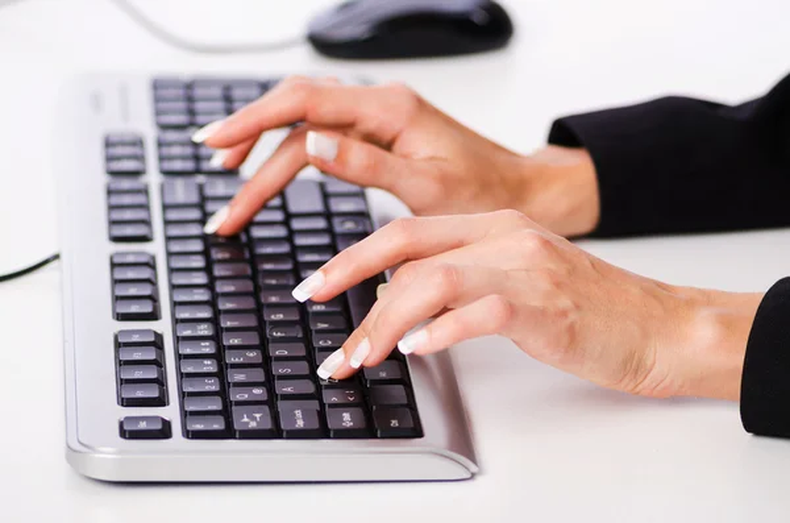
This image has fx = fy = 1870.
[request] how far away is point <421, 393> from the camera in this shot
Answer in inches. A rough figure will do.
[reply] 31
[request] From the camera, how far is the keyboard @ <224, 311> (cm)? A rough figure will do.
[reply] 83
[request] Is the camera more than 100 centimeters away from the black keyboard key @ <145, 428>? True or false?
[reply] False.
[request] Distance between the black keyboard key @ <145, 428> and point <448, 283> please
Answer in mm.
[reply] 144
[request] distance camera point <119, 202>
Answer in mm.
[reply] 905
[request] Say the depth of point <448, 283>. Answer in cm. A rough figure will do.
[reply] 80
